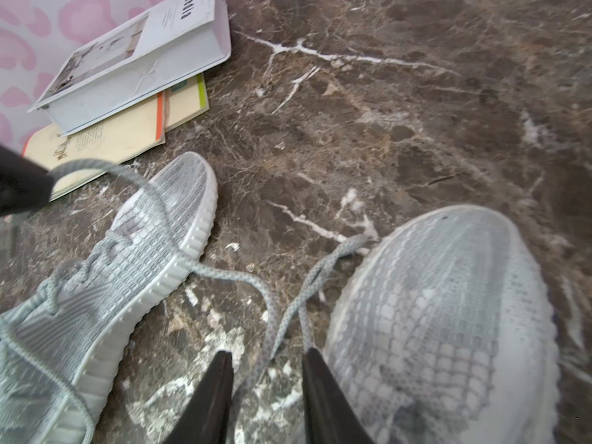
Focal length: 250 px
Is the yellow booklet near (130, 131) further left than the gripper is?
yep
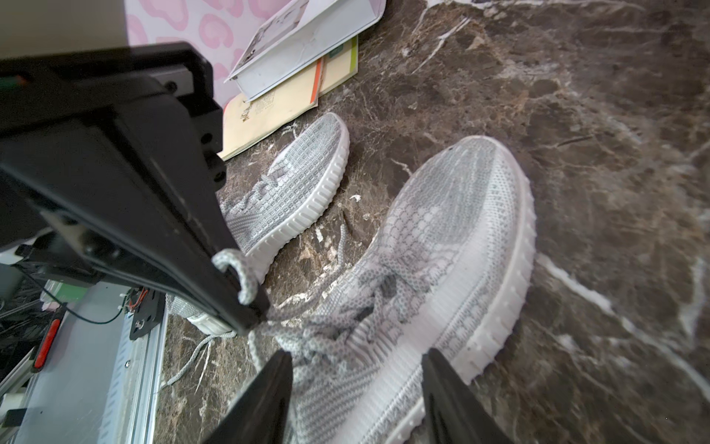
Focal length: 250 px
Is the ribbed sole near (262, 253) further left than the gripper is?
yep
